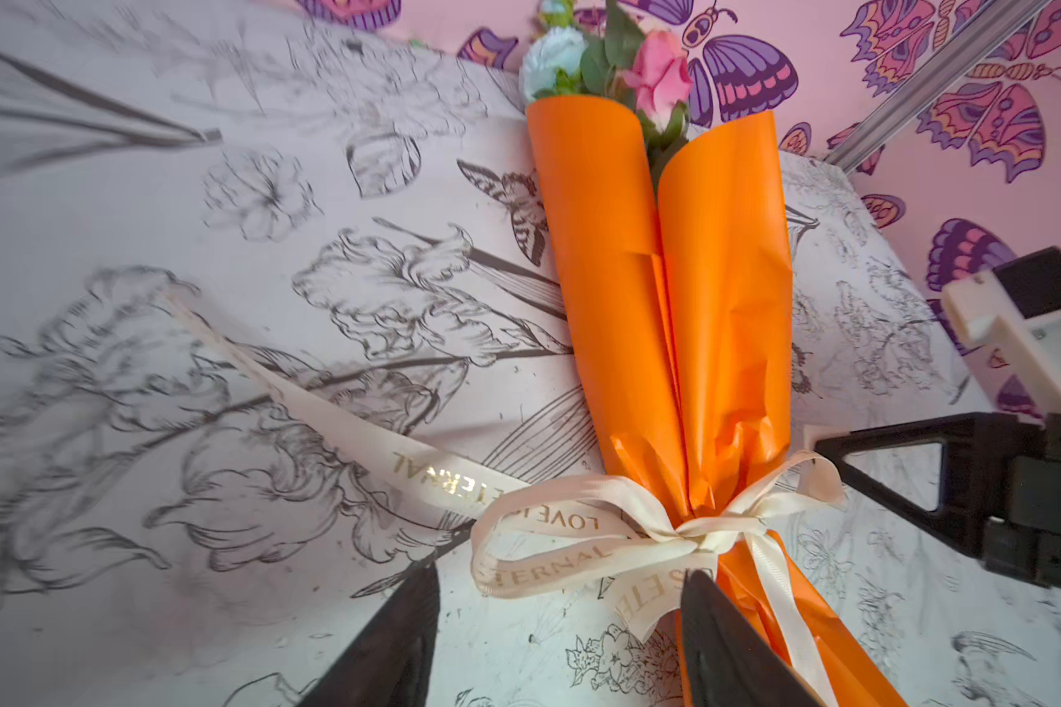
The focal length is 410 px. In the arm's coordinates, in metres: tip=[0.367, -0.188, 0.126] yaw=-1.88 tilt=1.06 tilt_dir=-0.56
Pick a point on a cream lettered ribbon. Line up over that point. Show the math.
Cream lettered ribbon: at (404, 465)
Where the gripper would land: (447, 611)
Error right in the picture ≈ -0.030 m
Error up in the picture ≈ 0.057 m
Picture right, in the arm's axes = (cos(yaw), sin(yaw)) = (cos(-1.88), sin(-1.88)) = (-0.304, -0.953)
Picture up, in the arm's axes = (-sin(yaw), cos(yaw)) = (0.953, -0.304)
Move = error right × picture right + error up × picture up = -0.030 × (-0.304, -0.953) + 0.057 × (0.953, -0.304) = (0.063, 0.011) m
Goal = tip + move = (0.367, -0.188) + (0.063, 0.011) = (0.430, -0.177) m
Length of the move = √(0.063² + 0.011²) = 0.064 m
Lined up before the move (within 0.02 m)? 0.064 ≥ 0.02, so no
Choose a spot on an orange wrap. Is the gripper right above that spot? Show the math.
Orange wrap: at (677, 279)
Where the gripper would land: (447, 611)
Error right in the picture ≈ 0.087 m
Error up in the picture ≈ 0.143 m
Picture right, in the arm's axes = (cos(yaw), sin(yaw)) = (cos(-1.88), sin(-1.88)) = (-0.304, -0.953)
Picture up, in the arm's axes = (-sin(yaw), cos(yaw)) = (0.953, -0.304)
Move = error right × picture right + error up × picture up = 0.087 × (-0.304, -0.953) + 0.143 × (0.953, -0.304) = (0.110, -0.126) m
Goal = tip + move = (0.367, -0.188) + (0.110, -0.126) = (0.477, -0.314) m
Length of the move = √(0.110² + (-0.126)²) = 0.167 m
Lined up (within 0.02 m)? 0.167 ≥ 0.02, so no
